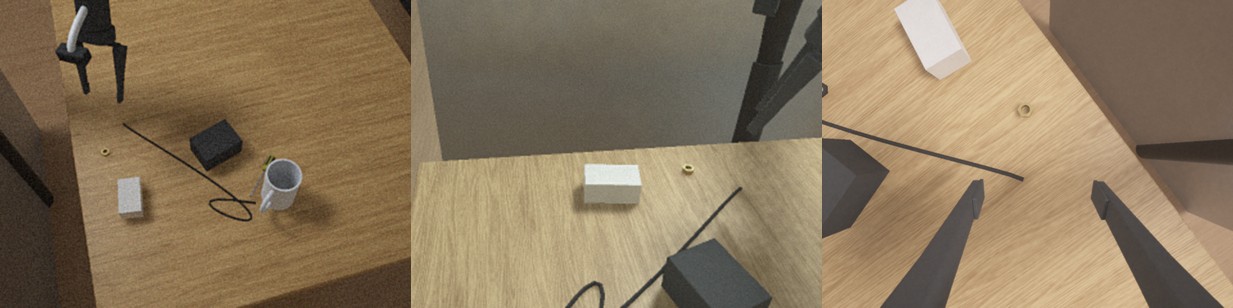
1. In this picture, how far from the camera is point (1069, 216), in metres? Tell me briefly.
0.247 m.
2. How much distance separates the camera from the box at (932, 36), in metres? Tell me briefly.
Somewhere near 0.223 m.
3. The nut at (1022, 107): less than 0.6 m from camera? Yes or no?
yes
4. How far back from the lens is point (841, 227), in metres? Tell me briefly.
It's 0.252 m away.
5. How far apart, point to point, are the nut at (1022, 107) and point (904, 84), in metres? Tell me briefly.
Roughly 0.153 m.
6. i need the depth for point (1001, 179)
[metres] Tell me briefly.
Around 0.253 m.
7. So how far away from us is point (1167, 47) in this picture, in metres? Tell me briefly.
The camera is 0.468 m from point (1167, 47).
